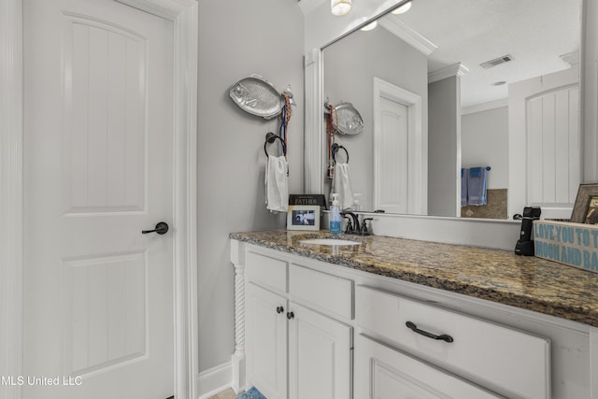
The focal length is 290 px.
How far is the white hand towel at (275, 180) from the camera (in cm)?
182.1
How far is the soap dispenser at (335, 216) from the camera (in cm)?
172.9
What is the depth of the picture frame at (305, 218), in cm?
189.1
